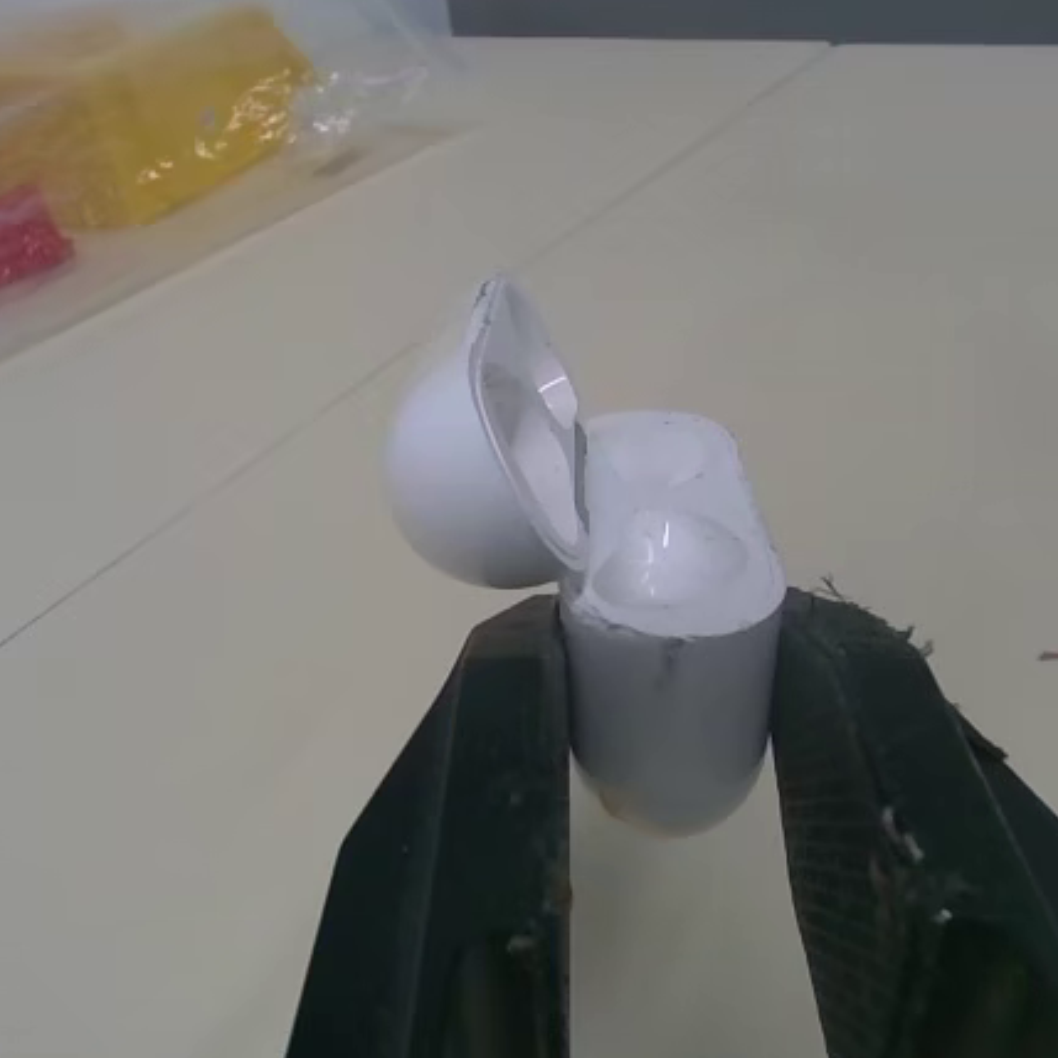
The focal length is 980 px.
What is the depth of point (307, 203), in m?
0.497
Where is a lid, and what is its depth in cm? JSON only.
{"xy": [487, 440], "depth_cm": 8.2}
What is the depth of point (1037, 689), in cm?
19.4
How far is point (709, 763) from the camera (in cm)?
8.8
